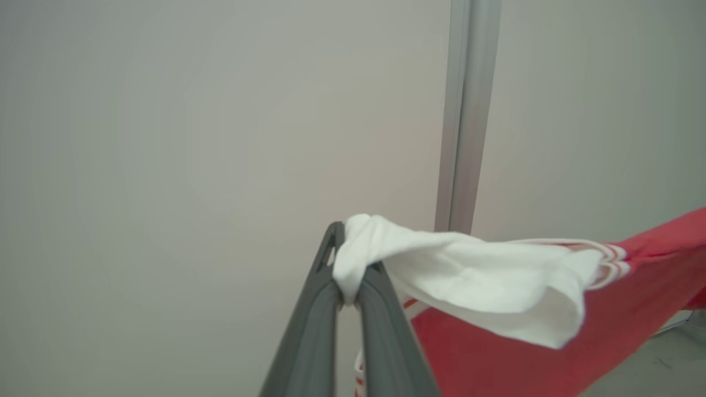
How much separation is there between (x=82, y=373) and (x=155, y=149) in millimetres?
333

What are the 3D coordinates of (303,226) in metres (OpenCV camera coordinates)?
(-0.066, 0.022, 0.358)

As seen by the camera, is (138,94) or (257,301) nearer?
(138,94)

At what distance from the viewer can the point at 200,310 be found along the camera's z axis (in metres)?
0.365

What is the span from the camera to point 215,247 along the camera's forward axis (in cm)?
33.9

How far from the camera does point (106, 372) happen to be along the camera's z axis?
35.1cm

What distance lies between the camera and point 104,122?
0.844 ft

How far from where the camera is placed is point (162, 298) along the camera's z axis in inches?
13.46

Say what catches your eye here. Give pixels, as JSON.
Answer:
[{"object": "garment", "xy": [551, 336]}]

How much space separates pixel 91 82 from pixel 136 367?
0.370 m

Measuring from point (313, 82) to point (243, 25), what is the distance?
0.275 ft

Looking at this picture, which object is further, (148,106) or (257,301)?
(257,301)

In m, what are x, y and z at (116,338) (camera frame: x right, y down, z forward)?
(-0.312, 0.170, 0.339)

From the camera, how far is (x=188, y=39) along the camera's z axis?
25.3cm

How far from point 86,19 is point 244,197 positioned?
0.216 meters

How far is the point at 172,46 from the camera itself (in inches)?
9.91

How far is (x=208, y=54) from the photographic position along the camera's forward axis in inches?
10.29

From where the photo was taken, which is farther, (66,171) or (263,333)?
(263,333)
